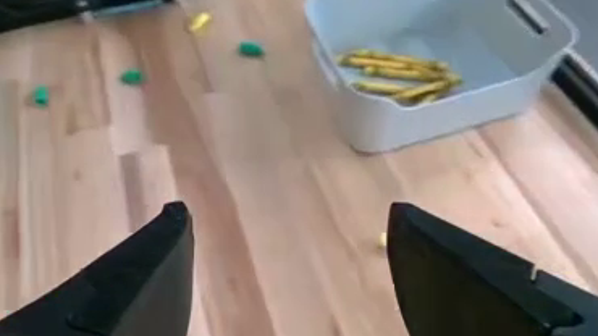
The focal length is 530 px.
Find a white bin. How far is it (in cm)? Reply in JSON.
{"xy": [456, 12], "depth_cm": 52.1}
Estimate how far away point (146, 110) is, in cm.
50.2
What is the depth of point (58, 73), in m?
0.544
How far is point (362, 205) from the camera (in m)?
0.421
